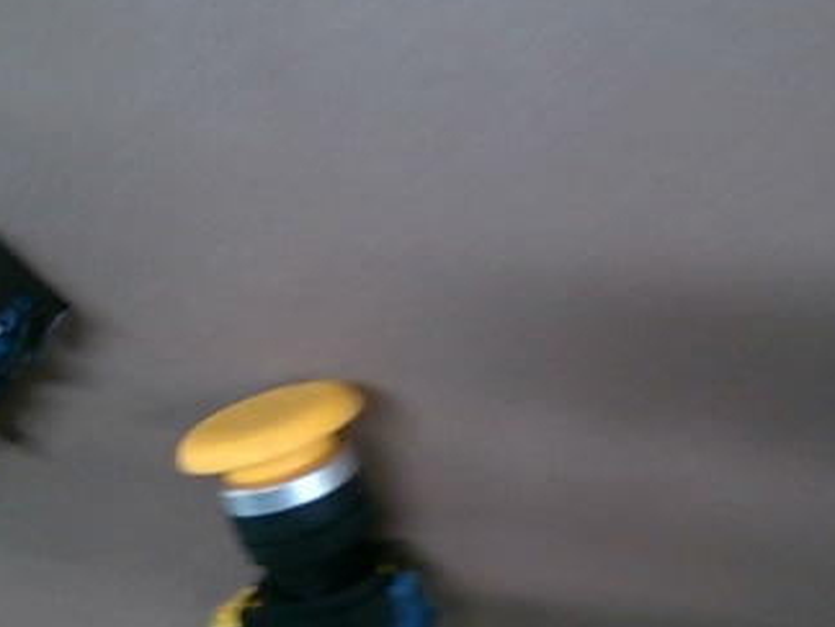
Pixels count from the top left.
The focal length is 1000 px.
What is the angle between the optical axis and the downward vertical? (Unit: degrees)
16°

